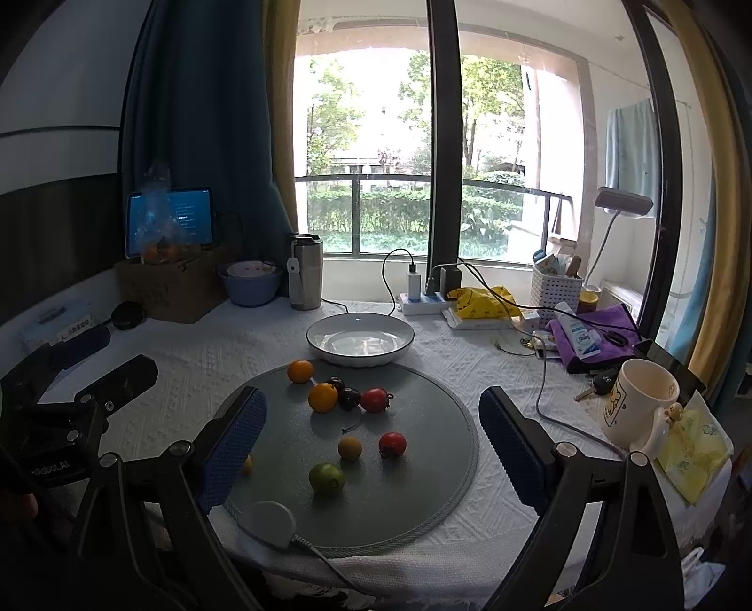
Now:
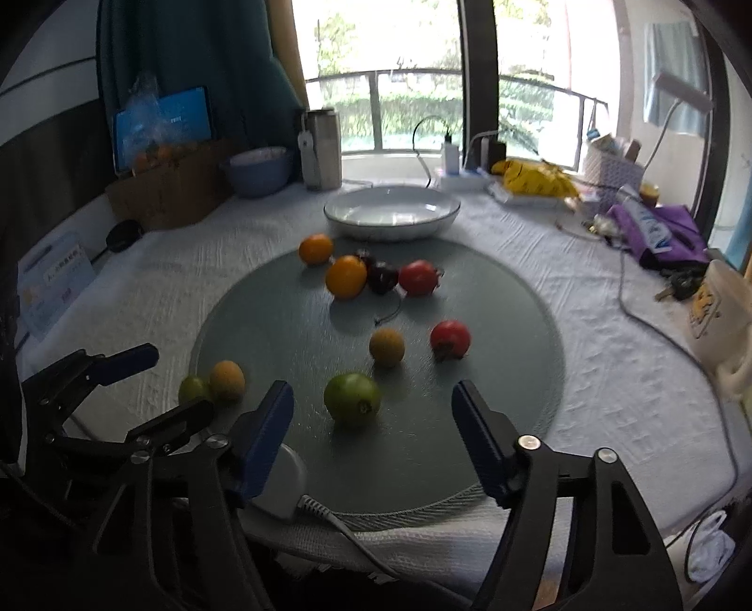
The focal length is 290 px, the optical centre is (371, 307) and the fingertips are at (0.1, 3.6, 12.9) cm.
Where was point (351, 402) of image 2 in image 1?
[326, 480]
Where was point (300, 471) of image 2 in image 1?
[292, 520]
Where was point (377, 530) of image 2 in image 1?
[342, 557]
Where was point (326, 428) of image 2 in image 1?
[309, 495]
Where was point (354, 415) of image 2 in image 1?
[327, 488]
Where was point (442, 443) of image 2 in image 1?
[386, 507]
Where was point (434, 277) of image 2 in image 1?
[386, 400]
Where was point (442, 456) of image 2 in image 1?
[384, 515]
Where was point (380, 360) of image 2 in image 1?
[345, 456]
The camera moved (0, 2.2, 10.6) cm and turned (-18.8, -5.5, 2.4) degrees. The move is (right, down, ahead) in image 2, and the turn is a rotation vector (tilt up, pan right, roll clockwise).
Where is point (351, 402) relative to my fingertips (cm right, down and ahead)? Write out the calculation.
In image 1: (326, 480)
Lens distortion: too large to triangulate
Estimated depth ~ 14.7 cm
Right of the camera ~ -1.1 cm
Down from the camera ~ 5.0 cm
Offset = (right, down, depth) - fingertips = (-1.1, 5.0, 14.7) - (0.1, 3.6, 12.9) = (-1.2, 1.4, 1.8) cm
Between the fingers? maybe
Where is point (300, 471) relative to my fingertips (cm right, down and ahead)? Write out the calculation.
In image 1: (292, 520)
Lens distortion: too large to triangulate
Estimated depth ~ 13.3 cm
Right of the camera ~ -3.8 cm
Down from the camera ~ 8.7 cm
Offset = (right, down, depth) - fingertips = (-3.8, 8.7, 13.3) - (0.1, 3.6, 12.9) = (-3.9, 5.1, 0.4) cm
Between the fingers? no
